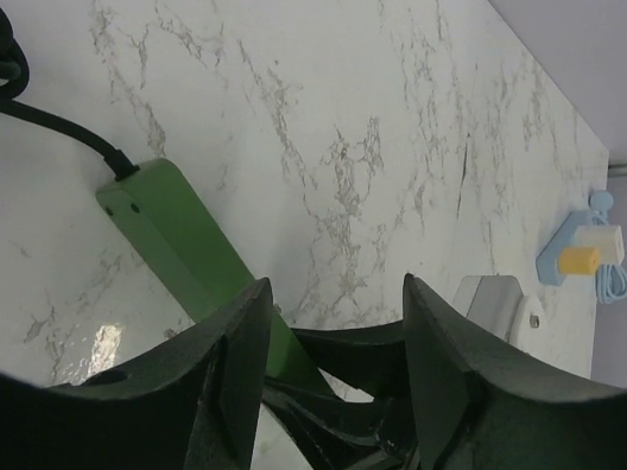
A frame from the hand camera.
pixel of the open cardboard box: No open cardboard box in view
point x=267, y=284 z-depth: 13.9 centimeters
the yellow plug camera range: 60.8 centimeters
